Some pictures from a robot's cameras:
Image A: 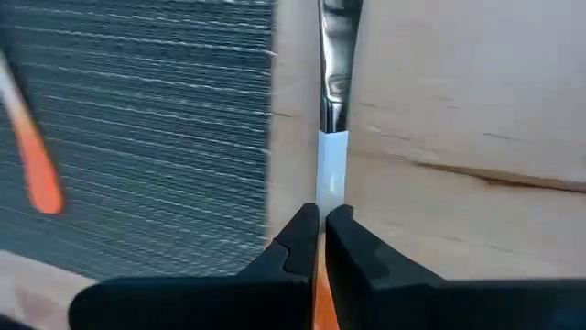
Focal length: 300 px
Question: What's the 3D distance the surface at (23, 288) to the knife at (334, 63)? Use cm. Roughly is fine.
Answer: ~29 centimeters

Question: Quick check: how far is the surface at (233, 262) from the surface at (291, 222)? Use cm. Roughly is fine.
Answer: ~8 centimeters

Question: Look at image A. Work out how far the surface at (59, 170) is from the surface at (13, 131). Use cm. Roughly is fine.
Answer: ~3 centimeters

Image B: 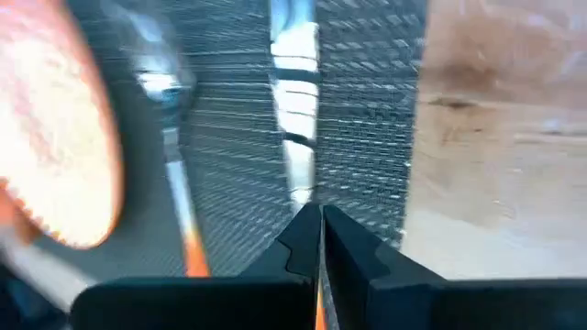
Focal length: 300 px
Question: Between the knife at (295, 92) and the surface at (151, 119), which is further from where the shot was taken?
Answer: The surface at (151, 119)

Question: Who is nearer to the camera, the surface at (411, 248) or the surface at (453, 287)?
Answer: The surface at (453, 287)

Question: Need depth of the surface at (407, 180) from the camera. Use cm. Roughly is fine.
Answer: ~12 centimeters

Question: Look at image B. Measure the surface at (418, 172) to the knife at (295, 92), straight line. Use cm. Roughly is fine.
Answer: ~6 centimeters

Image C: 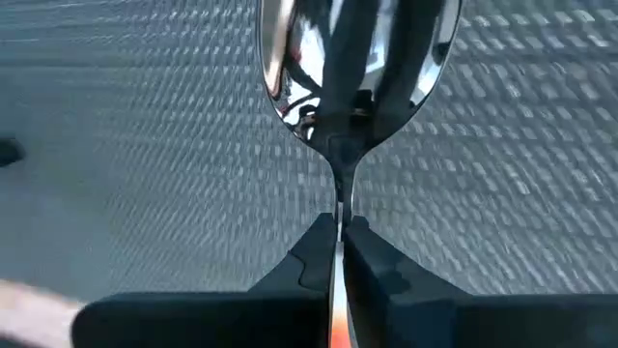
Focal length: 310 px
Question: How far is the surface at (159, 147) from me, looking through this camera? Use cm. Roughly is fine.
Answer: ~17 centimeters

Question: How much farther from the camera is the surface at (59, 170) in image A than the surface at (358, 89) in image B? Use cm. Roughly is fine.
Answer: 4 centimeters

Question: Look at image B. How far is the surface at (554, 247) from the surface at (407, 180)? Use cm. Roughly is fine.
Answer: ~5 centimeters

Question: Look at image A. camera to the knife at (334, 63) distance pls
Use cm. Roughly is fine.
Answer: ~10 centimeters

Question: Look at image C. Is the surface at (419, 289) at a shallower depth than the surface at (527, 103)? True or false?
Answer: True

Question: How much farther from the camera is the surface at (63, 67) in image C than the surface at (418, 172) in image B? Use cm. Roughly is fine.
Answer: 5 centimeters

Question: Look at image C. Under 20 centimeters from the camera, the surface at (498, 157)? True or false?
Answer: True

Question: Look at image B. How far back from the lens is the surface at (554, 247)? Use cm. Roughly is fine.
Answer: ~10 centimeters

